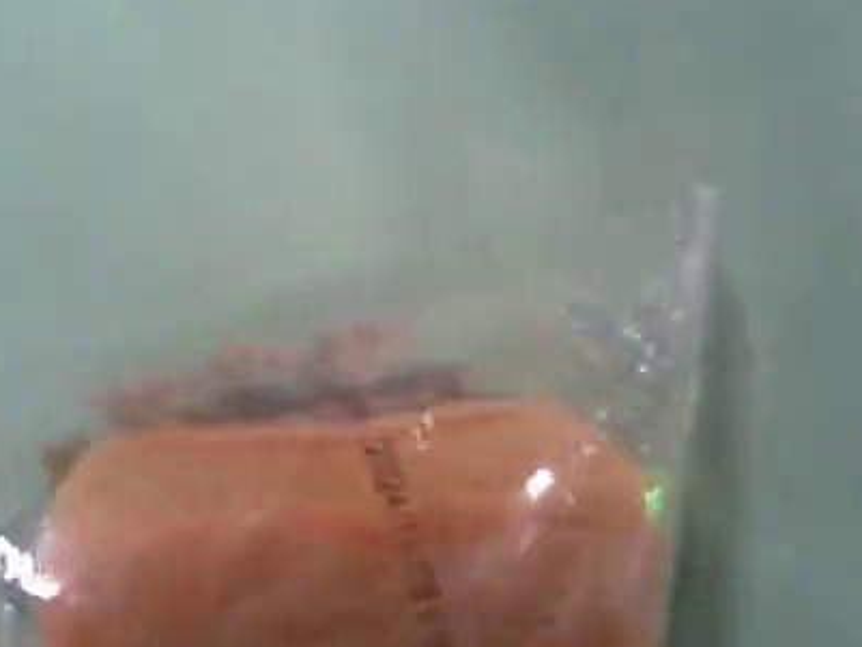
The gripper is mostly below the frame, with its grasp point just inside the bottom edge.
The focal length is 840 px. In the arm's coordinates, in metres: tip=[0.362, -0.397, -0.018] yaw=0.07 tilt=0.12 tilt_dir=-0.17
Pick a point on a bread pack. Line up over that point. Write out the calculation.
Bread pack: at (357, 617)
Spot straight below the gripper: (359, 619)
Offset right in the picture: about -0.002 m
Offset up in the picture: about 0.025 m
Picture right, in the arm's axes = (cos(yaw), sin(yaw)) = (cos(0.07), sin(0.07)) = (0.998, 0.070)
Picture up, in the arm's axes = (-sin(yaw), cos(yaw)) = (-0.070, 0.998)
Move = offset right * picture right + offset up * picture up = -0.002 * (0.998, 0.070) + 0.025 * (-0.070, 0.998) = (-0.004, 0.025) m
New position = tip + move = (0.362, -0.397) + (-0.004, 0.025) = (0.358, -0.372) m
Distance to move = sqrt((-0.004)^2 + 0.025^2) = 0.025 m
Lined up to begin with (within 0.02 m)? 0.025 >= 0.02, so no
